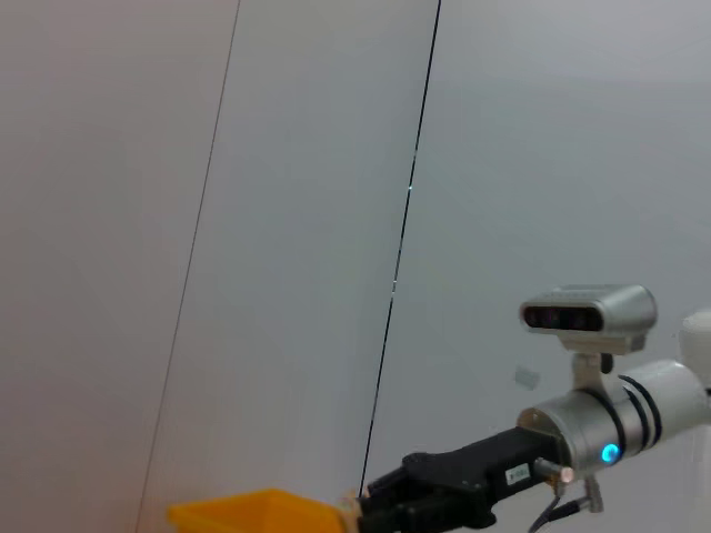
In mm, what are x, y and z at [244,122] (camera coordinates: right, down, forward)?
(-100, -143, 659)

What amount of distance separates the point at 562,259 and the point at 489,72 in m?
0.293

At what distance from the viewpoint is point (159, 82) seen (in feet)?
1.833

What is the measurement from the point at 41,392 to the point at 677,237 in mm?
717

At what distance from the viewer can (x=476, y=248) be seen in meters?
0.927

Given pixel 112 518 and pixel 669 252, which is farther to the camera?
pixel 669 252

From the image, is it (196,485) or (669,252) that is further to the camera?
(669,252)

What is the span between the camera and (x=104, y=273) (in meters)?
0.530

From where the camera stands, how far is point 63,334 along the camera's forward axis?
504 mm

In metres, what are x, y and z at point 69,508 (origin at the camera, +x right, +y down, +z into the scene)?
(-0.213, 0.183, 0.523)

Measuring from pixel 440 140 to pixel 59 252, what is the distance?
62.0 cm

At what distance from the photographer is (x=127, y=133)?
1.754ft

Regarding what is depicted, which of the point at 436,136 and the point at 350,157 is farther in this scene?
the point at 436,136

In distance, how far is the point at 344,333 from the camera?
2.823 ft

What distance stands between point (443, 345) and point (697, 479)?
33.1cm

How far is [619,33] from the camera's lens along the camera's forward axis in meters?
0.905

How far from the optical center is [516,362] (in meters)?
0.876
